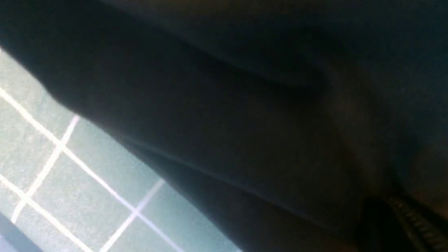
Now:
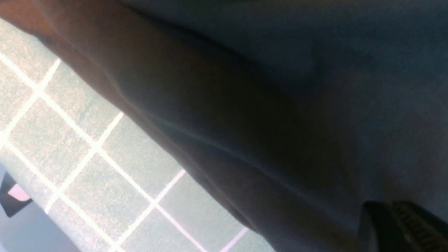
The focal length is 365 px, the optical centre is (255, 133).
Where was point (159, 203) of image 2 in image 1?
[141, 212]
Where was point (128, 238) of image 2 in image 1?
[109, 250]
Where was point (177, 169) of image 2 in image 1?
[156, 176]
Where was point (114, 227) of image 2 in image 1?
[93, 237]
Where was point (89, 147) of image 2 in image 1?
[53, 146]
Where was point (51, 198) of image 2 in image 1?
[18, 204]
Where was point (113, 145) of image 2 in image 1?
[79, 144]
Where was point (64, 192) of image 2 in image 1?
[32, 198]
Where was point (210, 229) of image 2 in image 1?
[203, 244]
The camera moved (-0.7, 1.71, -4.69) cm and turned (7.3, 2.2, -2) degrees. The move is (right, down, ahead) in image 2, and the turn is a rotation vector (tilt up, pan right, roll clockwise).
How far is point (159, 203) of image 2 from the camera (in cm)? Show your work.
Same point in image 1: (141, 212)
Lens distortion: small
Corrected for the turn = (141, 212) rotated by (-7.3, -2.2, 2) degrees = (117, 259)
Parallax in y = 259 - 203 = 56 px
Pixels from centre = 259 - 133 = 126 px
Depth = (focal length * move down - pixels from centre * move ahead) / parallax = (365 * 1.71 - 126 * (-4.69)) / 56 = (624.15 - (-590.94)) / 56 = 1215.09 / 56 = 21.7 cm
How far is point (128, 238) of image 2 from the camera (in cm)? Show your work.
Same point in image 1: (109, 250)
Lens distortion: small
Corrected for the turn = (109, 250) rotated by (-7.3, -2.2, 2) degrees = (79, 300)
Parallax in y = 300 - 238 = 62 px
Pixels from centre = 300 - 133 = 167 px
Depth = (focal length * move down - pixels from centre * move ahead) / parallax = (365 * 1.71 - 167 * (-4.69)) / 62 = (624.15 - (-783.23)) / 62 = 1407.38 / 62 = 22.7 cm
